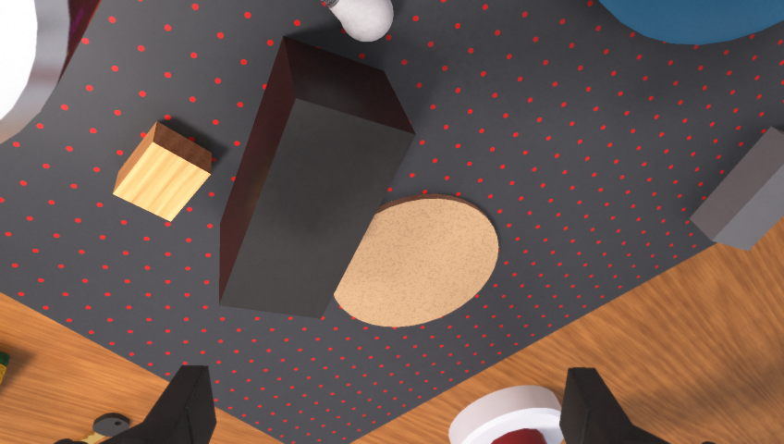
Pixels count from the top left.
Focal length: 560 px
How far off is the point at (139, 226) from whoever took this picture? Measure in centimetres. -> The camera is 25.0 cm from the point at (139, 226).
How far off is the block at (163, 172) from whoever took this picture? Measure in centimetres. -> The camera is 21.8 cm from the block at (163, 172).
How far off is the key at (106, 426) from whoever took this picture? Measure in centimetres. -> The camera is 33.1 cm from the key at (106, 426).
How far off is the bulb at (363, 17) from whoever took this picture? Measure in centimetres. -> The camera is 19.5 cm from the bulb at (363, 17).
